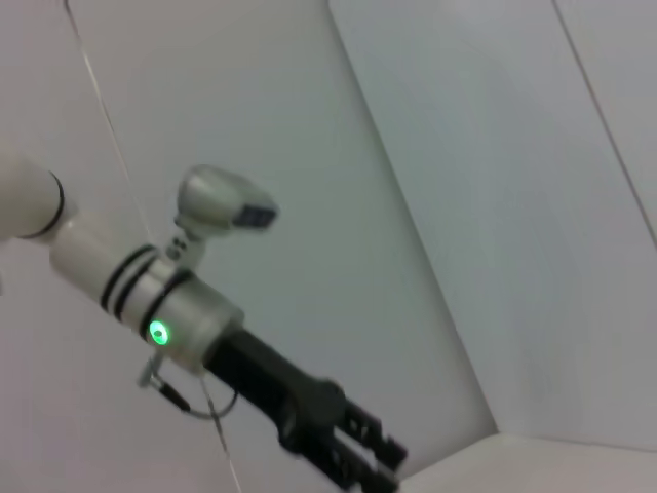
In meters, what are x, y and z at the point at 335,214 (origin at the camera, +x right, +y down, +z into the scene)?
(-0.001, -0.055, 1.012)

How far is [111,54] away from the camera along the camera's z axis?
3.101 ft

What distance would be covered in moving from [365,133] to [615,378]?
557 mm

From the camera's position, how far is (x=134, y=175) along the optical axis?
3.034 ft

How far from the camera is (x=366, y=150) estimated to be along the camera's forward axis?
1.045m

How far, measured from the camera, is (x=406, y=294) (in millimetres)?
1022

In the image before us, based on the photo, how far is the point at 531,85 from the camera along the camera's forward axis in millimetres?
684

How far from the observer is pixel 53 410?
83.4 cm

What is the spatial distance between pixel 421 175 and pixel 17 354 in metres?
0.616

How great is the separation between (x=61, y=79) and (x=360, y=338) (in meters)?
0.592

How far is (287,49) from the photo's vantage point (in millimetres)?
1032

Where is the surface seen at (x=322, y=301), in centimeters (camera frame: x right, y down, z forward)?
(-2.0, 8.4, 98.1)

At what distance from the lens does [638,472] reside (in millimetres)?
633

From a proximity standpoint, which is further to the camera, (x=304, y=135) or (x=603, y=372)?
(x=304, y=135)

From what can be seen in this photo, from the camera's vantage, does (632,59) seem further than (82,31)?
No

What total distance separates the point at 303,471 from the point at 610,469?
438mm

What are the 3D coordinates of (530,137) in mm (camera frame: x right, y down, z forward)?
(220, -125, 705)

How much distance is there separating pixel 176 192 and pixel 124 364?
261mm

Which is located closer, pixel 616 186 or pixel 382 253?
pixel 616 186

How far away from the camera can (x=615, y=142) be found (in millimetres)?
608

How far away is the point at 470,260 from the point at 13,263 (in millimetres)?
627
